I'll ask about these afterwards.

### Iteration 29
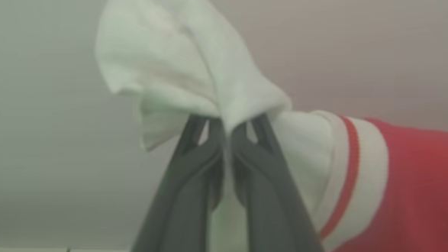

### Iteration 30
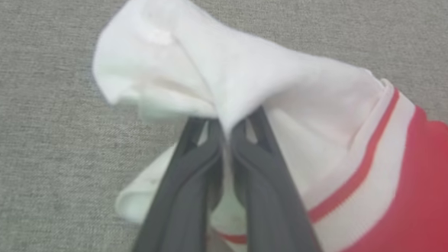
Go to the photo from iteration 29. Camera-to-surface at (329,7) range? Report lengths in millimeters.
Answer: 281 mm.
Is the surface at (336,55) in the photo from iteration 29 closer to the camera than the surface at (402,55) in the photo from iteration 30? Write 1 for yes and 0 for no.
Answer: 0
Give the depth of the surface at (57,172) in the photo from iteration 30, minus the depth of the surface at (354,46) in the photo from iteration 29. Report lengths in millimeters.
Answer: -129 mm.
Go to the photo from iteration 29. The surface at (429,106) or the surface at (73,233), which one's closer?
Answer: The surface at (429,106).
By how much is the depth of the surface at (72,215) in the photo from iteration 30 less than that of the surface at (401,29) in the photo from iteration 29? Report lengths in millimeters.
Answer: 124 mm.
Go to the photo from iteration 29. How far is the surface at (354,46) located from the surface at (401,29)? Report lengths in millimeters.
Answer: 40 mm.
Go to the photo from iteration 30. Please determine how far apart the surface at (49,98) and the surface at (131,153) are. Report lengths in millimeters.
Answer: 51 mm.
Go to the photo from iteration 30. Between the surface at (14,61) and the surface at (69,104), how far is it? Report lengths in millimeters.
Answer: 40 mm.
